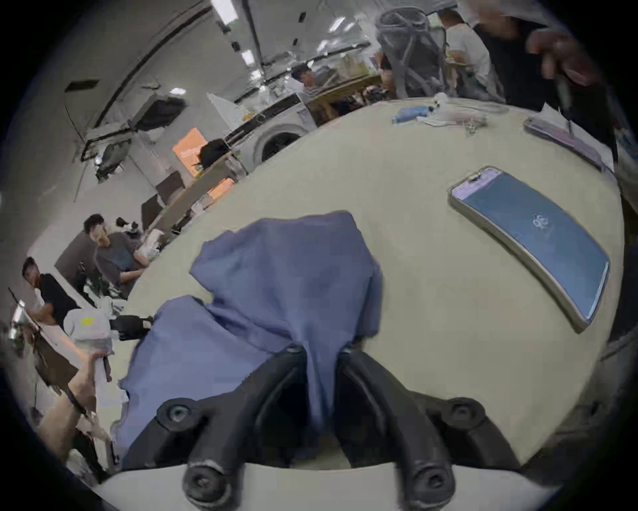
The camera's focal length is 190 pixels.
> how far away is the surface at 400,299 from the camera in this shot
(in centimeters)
~11.0 centimeters
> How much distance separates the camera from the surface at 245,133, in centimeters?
~103.5 centimeters
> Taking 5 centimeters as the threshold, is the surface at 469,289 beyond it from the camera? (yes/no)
Yes
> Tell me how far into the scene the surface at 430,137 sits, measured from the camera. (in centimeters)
~22.7 centimeters
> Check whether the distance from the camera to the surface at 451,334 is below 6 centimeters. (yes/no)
No
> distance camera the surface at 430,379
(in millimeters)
~73 millimeters
